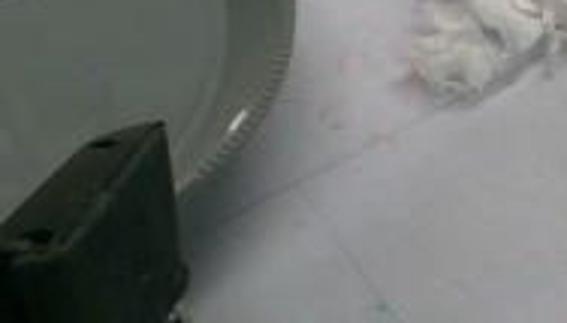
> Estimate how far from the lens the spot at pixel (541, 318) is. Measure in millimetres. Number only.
161
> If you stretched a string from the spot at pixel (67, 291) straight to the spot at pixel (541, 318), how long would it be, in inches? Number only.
5.0
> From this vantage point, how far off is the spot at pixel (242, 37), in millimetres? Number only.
203
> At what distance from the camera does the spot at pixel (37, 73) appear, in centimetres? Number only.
20.0
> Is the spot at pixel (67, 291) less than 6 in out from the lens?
yes
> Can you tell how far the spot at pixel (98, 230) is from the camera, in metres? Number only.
0.081
